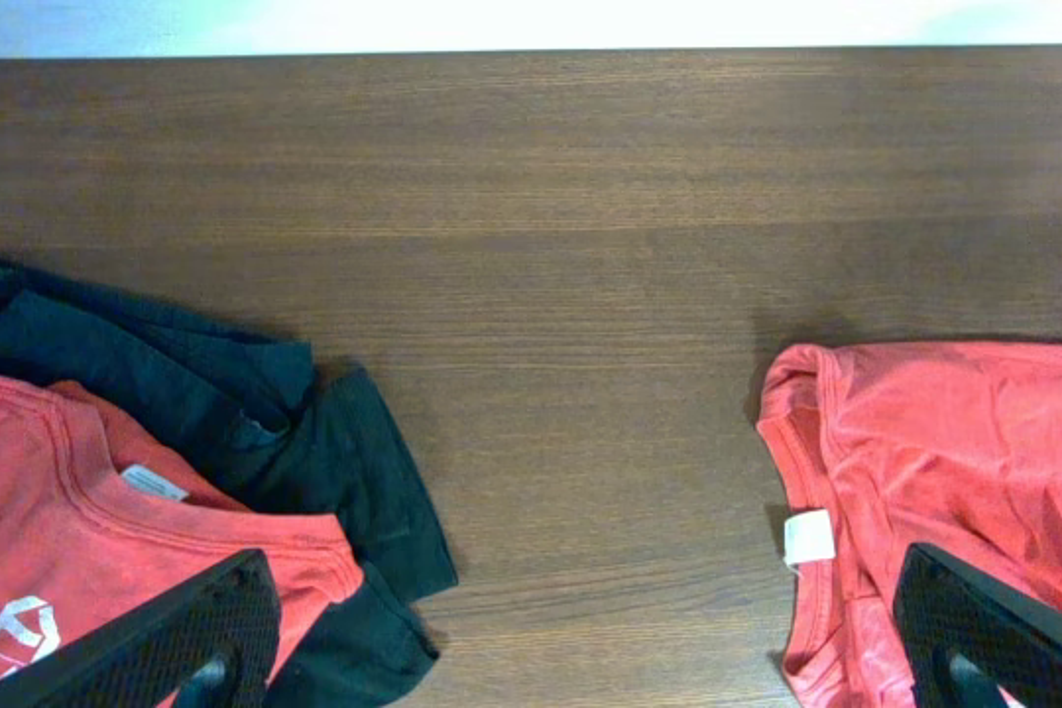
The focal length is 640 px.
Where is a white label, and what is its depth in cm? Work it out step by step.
Location: (807, 531)
Edge pixels: (803, 512), (811, 562)
Size in the image = √((811 − 803)² + (562 − 512)²) = 51 px
Physical size ≈ 3.4 cm
Depth = focal length × physical size / size in the image = 640 × 3.4 / 51 = 42.7 cm
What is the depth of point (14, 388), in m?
0.355
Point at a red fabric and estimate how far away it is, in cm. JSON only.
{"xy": [1019, 453], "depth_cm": 46.4}
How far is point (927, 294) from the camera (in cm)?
48.5
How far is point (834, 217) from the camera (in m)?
0.490
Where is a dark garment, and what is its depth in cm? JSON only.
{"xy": [303, 453], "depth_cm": 40.1}
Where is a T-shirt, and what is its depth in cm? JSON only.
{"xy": [85, 539], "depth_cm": 31.2}
